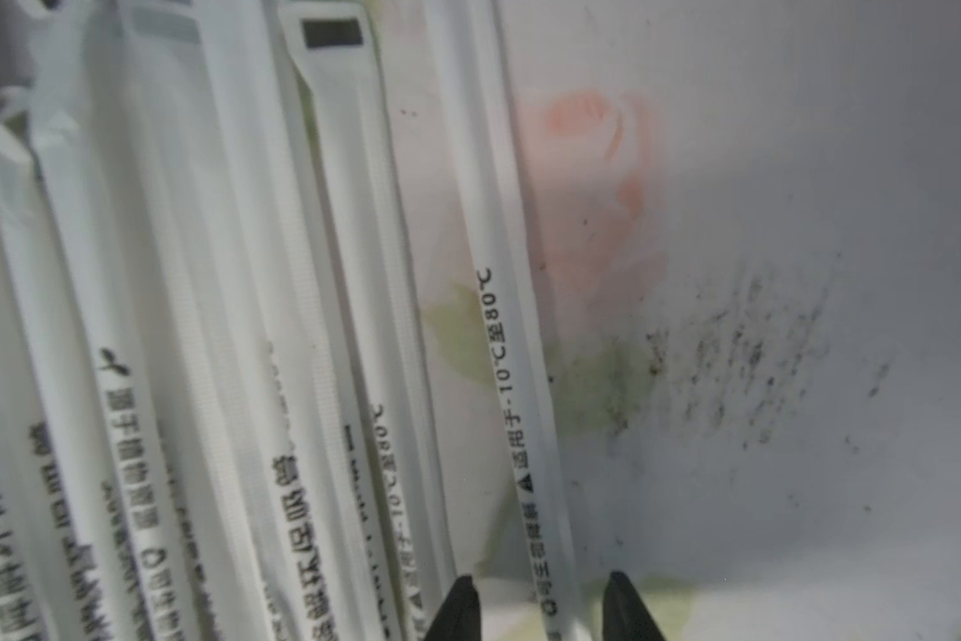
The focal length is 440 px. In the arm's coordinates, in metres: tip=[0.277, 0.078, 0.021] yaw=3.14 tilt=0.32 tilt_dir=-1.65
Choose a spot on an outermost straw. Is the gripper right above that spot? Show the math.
Outermost straw: at (526, 466)
Going straight down, the gripper lands at: (527, 561)
Error right in the picture ≈ 0.000 m
Error up in the picture ≈ 0.023 m
Picture right, in the arm's axes = (cos(yaw), sin(yaw)) = (cos(3.14), sin(3.14)) = (-1.000, 0.002)
Picture up, in the arm's axes = (-sin(yaw), cos(yaw)) = (-0.002, -1.000)
Move = error right × picture right + error up × picture up = 0.000 × (-1.000, 0.002) + 0.023 × (-0.002, -1.000) = (0.000, -0.023) m
New position = tip + move = (0.277, 0.078) + (0.000, -0.023) = (0.277, 0.055) m
Length of the move = √(0.000² + (-0.023)²) = 0.023 m
Lined up (within 0.02 m)? 0.023 ≥ 0.02, so no
